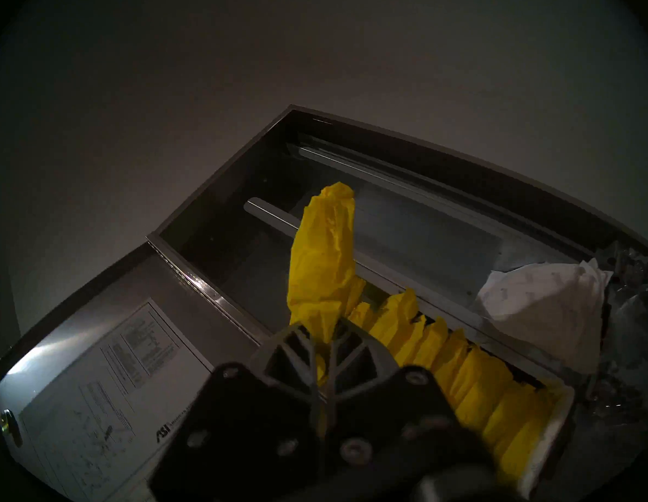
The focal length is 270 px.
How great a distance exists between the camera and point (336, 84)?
505mm

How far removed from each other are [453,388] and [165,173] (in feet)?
1.659

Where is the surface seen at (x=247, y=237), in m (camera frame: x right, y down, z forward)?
(-0.121, -0.021, 0.415)

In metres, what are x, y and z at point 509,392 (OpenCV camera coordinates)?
(0.143, 0.109, 0.181)

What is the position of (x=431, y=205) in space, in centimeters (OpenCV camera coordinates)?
(12.3, -5.1, 29.6)

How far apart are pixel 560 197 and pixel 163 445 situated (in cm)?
42.7

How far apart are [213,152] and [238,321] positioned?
33.0 centimetres

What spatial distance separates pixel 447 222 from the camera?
12.05 inches

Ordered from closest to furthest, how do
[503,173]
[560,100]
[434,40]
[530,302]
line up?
[530,302], [503,173], [560,100], [434,40]

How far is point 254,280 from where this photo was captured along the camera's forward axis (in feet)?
1.245

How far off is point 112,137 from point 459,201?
28.31 inches

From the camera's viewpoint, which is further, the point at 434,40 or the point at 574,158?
the point at 434,40

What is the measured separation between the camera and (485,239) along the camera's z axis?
0.951 feet

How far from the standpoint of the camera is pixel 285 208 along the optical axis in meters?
0.437

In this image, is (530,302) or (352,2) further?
(352,2)

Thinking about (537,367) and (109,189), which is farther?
(109,189)

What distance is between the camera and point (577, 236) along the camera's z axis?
9.33 inches

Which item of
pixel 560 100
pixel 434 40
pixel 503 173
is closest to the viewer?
pixel 503 173

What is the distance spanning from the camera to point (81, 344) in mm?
231

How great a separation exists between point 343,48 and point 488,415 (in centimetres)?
64.8

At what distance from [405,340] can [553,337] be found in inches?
4.86

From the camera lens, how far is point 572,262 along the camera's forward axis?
0.764 ft

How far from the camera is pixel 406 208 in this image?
1.089 feet
